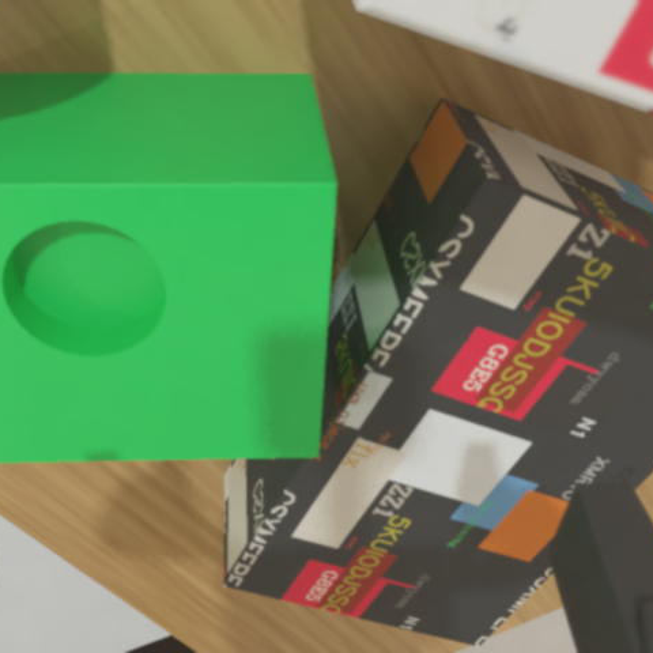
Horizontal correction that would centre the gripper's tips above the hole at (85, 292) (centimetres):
4.2 cm
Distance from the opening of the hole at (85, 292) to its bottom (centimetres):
1.2 cm
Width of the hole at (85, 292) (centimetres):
3.9 cm
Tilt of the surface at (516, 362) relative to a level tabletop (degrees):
0°
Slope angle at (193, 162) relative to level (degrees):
90°
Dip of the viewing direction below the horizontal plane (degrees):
54°
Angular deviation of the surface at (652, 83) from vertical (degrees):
90°
